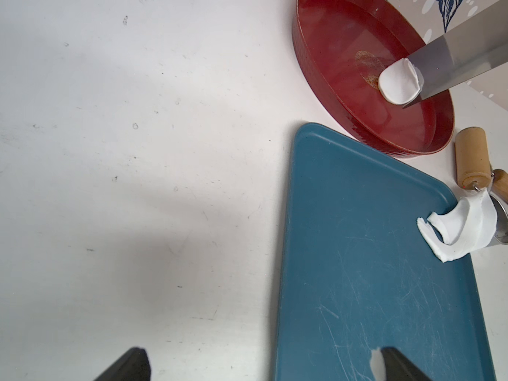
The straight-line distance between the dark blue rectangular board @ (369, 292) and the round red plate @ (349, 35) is 14.5 inches.
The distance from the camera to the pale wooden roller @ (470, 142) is 15.5 inches.
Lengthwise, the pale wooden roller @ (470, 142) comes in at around 3.8 inches.
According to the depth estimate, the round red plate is 15.4 inches from the camera.
